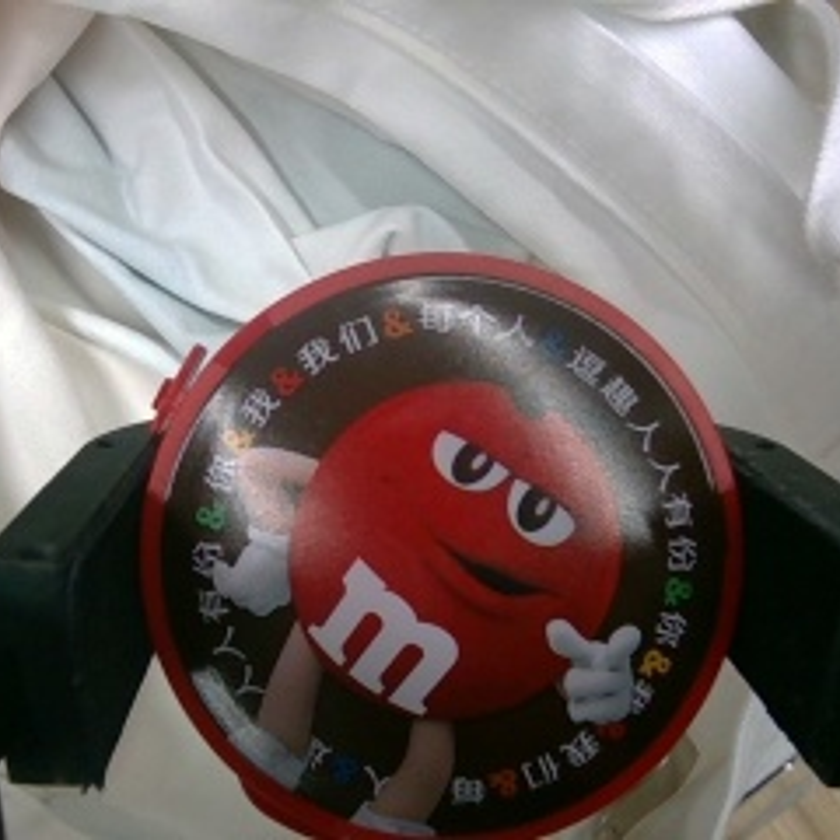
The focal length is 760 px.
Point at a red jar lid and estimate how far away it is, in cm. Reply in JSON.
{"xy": [435, 554], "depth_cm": 6.9}
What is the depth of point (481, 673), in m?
0.07
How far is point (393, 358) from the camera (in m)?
0.07
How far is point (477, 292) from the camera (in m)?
0.07
